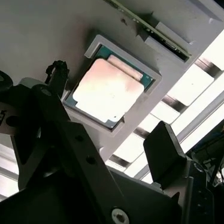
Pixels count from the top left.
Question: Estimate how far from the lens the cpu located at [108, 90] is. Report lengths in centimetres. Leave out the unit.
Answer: 17.6

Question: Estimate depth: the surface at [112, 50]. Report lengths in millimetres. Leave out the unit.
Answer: 164

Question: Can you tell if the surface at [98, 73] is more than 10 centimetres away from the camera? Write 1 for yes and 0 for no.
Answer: 1

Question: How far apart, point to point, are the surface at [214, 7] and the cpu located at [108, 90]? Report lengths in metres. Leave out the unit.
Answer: 0.084

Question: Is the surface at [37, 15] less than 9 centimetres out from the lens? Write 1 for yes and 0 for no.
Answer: 0

